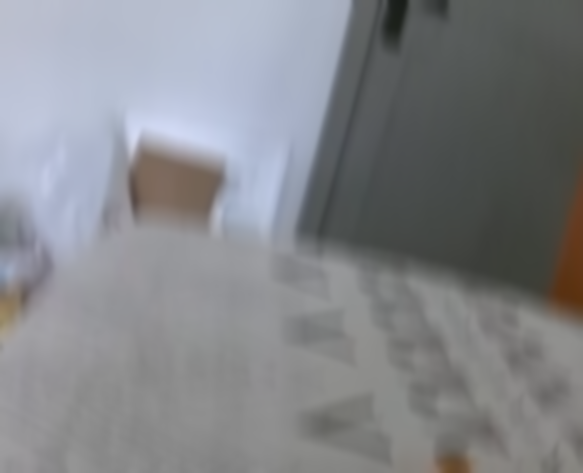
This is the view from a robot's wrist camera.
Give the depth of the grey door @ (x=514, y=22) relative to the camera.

154 cm

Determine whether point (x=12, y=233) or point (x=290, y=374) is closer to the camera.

point (x=290, y=374)

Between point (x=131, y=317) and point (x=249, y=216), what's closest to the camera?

point (x=131, y=317)

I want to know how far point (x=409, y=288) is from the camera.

46 cm

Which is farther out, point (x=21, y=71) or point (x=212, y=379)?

point (x=21, y=71)

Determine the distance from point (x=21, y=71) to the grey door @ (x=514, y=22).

133 cm

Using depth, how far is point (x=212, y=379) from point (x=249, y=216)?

140 cm

